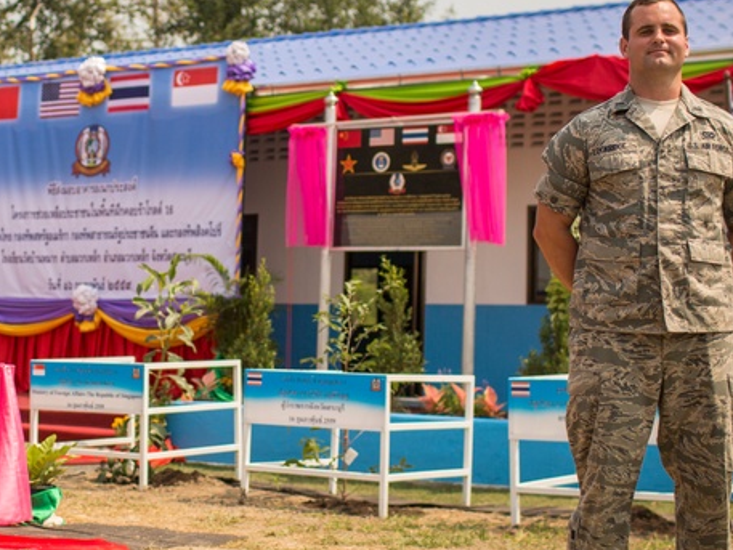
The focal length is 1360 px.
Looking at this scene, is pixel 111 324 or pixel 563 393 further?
pixel 111 324

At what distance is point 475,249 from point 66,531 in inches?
251

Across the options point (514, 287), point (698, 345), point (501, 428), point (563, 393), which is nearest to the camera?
point (698, 345)

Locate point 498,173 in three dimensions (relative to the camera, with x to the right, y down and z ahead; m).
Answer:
(1.10, -0.85, 11.48)

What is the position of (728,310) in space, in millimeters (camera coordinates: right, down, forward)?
(1137, 111, 4357)

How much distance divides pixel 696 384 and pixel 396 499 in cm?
606

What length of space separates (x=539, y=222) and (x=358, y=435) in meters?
7.36

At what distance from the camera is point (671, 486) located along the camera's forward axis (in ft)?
34.3

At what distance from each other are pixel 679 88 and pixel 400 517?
493cm

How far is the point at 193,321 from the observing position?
12.7 metres

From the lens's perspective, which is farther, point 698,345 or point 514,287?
point 514,287

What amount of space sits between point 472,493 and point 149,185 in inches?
191

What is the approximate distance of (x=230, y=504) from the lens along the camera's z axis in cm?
942

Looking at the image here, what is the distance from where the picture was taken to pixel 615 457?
4.23m

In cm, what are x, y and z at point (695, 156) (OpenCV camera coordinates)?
(104, -38, 437)

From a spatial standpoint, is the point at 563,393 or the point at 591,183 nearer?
the point at 591,183

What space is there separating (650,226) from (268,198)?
10417 millimetres

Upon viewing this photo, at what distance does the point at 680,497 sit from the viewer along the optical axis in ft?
14.5

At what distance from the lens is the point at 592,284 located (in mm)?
4353

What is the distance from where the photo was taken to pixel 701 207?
14.4 ft

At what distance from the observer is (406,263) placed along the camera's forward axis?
1418 cm

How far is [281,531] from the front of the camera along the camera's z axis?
26.2 feet

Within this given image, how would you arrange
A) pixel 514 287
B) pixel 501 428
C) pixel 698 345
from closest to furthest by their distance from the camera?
pixel 698 345
pixel 501 428
pixel 514 287
